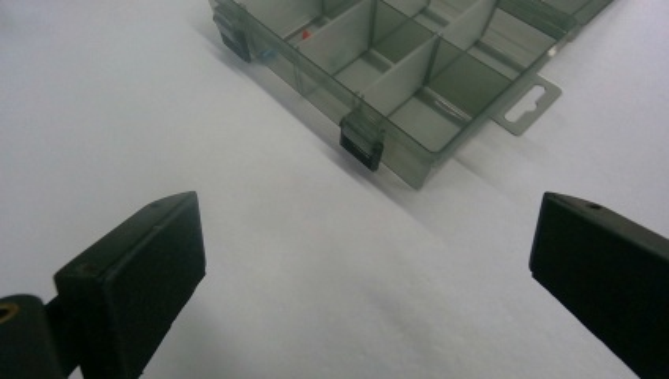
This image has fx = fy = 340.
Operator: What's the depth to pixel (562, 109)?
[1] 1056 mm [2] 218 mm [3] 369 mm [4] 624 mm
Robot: [2]
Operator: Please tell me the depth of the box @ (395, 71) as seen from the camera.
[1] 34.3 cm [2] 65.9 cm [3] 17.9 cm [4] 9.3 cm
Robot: [3]
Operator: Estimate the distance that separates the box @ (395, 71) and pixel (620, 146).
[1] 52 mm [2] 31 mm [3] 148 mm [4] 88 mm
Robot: [3]
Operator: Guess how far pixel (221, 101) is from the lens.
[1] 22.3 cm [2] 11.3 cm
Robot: [1]
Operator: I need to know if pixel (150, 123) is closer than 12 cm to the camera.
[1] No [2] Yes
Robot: [1]
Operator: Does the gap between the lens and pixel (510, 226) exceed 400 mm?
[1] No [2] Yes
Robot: [1]
